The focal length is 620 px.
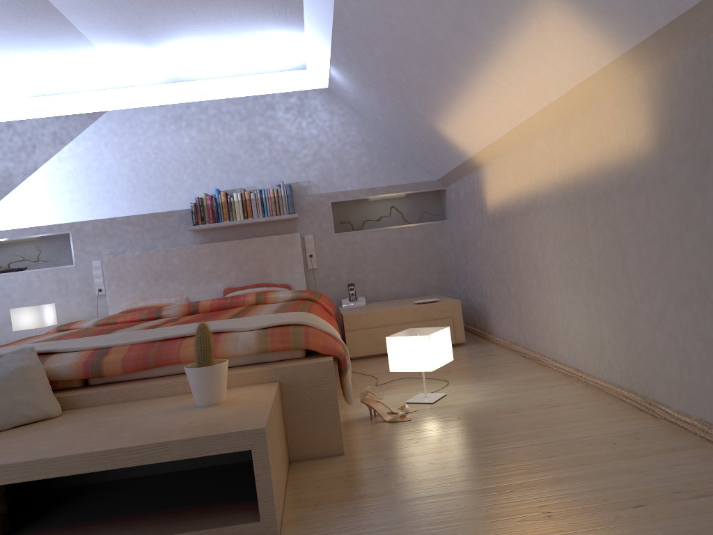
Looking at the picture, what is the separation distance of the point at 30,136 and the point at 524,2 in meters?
4.41

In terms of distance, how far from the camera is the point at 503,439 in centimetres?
225

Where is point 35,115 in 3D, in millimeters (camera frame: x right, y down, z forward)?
(-2683, -1265, 5157)

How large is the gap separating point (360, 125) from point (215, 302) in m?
2.12

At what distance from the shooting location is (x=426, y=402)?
2.91 metres

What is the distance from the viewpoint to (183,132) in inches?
206

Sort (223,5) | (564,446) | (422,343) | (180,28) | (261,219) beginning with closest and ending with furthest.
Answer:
(564,446) → (422,343) → (223,5) → (180,28) → (261,219)

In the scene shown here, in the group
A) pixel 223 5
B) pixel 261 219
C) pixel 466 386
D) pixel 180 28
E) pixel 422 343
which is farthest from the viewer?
pixel 261 219

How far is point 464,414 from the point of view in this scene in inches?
104

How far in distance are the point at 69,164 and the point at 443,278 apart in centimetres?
331

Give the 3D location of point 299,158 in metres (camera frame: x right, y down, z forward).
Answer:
(-0.49, -0.94, 5.31)

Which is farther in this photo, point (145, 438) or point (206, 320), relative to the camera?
point (206, 320)

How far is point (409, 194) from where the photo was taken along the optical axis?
5578 millimetres

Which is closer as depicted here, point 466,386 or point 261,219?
point 466,386

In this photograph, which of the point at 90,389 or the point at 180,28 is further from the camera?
the point at 180,28

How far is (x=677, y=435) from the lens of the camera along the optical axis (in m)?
2.08

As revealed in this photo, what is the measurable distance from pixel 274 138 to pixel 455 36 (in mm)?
2671

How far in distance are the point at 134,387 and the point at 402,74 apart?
249 cm

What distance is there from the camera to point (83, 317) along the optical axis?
520 centimetres

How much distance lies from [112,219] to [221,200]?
97 cm

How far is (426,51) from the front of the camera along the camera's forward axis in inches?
128

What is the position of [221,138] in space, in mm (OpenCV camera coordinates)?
(-1154, -1100, 5260)

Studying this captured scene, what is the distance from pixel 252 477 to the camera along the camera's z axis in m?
2.01
